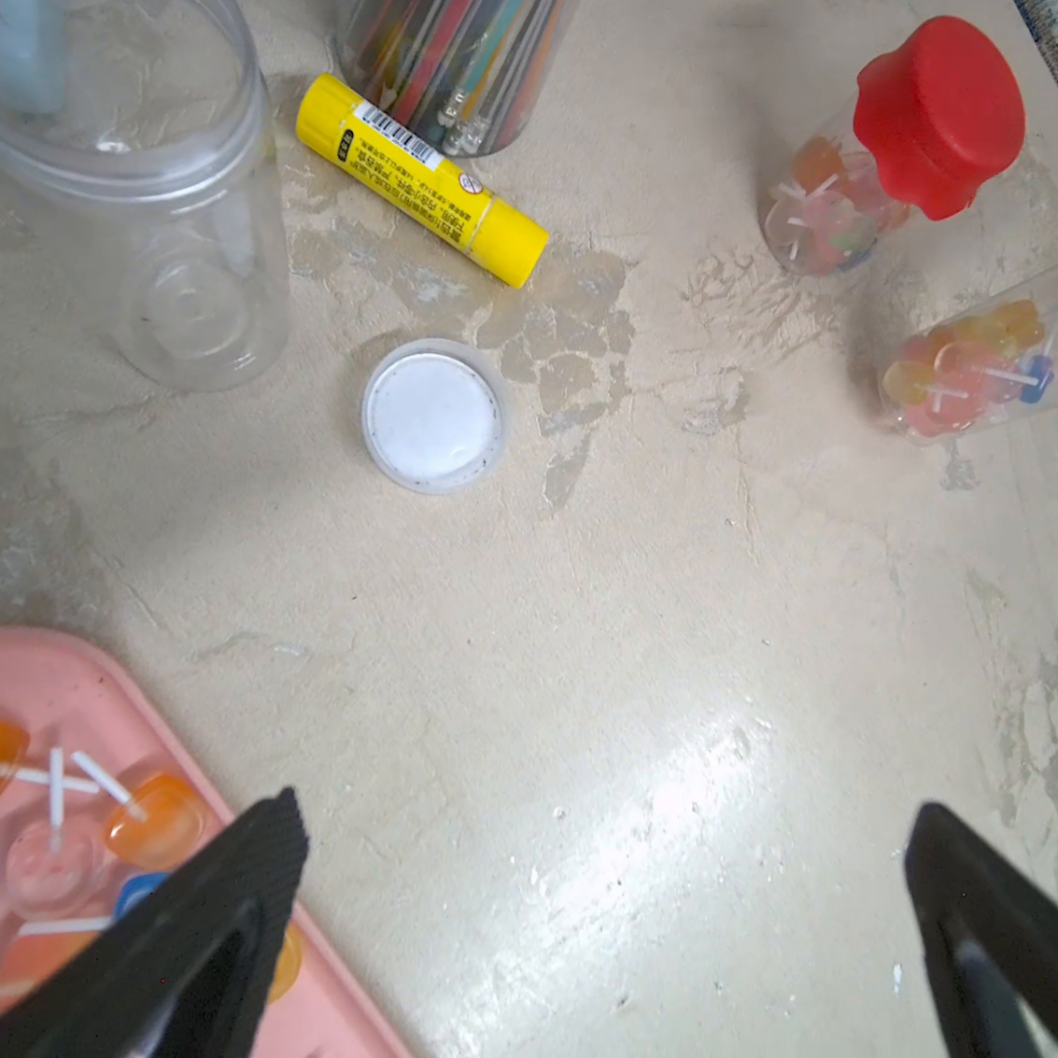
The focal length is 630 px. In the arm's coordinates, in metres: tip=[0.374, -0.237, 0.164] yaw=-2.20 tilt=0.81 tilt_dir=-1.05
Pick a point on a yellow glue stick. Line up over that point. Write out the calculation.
Yellow glue stick: at (419, 176)
Spot straight below the gripper: (449, 735)
Gap right in the image ~ -0.026 m
Gap up in the image ~ 0.185 m
Image right, in the arm's axes = (cos(yaw), sin(yaw)) = (cos(-2.20), sin(-2.20)) = (-0.589, -0.808)
Image up, in the arm's axes = (-sin(yaw), cos(yaw)) = (0.808, -0.589)
Move = gap right * image right + gap up * image up = -0.026 * (-0.589, -0.808) + 0.185 * (0.808, -0.589) = (0.165, -0.088) m
Target = tip + move = (0.374, -0.237) + (0.165, -0.088) = (0.539, -0.325) m
Distance to move = sqrt(0.165**2 + (-0.088)**2) = 0.187 m
Lined up before the move (within 0.02 m)? 0.187 >= 0.02, so no
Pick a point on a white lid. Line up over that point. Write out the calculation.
White lid: at (433, 416)
Spot straight below the gripper: (449, 735)
Gap right in the image ~ -0.013 m
Gap up in the image ~ 0.108 m
Image right, in the arm's axes = (cos(yaw), sin(yaw)) = (cos(-2.20), sin(-2.20)) = (-0.589, -0.808)
Image up, in the arm's axes = (-sin(yaw), cos(yaw)) = (0.808, -0.589)
Move = gap right * image right + gap up * image up = -0.013 * (-0.589, -0.808) + 0.108 * (0.808, -0.589) = (0.095, -0.053) m
Target = tip + move = (0.374, -0.237) + (0.095, -0.053) = (0.469, -0.290) m
Distance to move = sqrt(0.095**2 + (-0.053)**2) = 0.109 m
Lined up before the move (within 0.02 m)? 0.109 >= 0.02, so no
